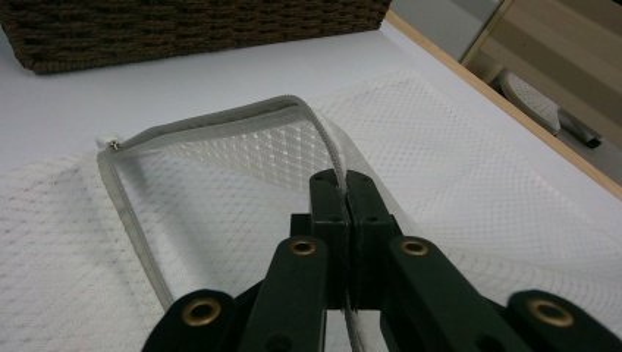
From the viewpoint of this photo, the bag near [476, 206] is 0.254 m away.
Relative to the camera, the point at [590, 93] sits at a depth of 1.104 m.
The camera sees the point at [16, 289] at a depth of 0.140 m.
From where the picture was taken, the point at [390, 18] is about 0.460 m away.
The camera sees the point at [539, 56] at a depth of 1.147 m.
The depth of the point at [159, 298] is 0.153 m.
